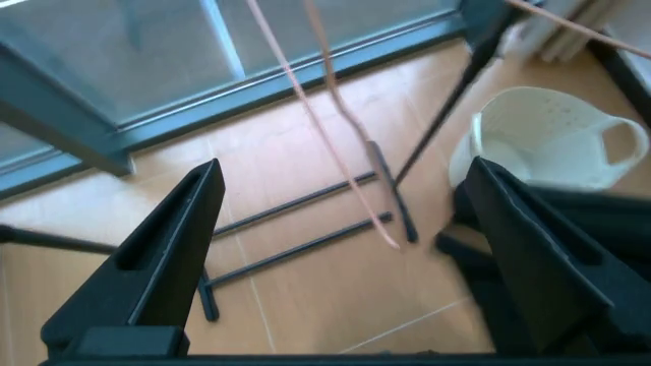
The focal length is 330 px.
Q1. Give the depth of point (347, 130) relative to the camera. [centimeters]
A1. I'd estimate 122.3 cm.

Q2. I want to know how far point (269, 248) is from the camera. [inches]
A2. Somewhere near 44.6 in.

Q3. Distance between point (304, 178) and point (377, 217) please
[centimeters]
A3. That's roughly 28.9 cm.

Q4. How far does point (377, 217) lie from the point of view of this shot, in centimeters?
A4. Close to 116.9 cm.

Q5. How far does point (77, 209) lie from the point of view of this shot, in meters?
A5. Estimated at 1.158 m.

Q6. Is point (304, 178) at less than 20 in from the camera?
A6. no

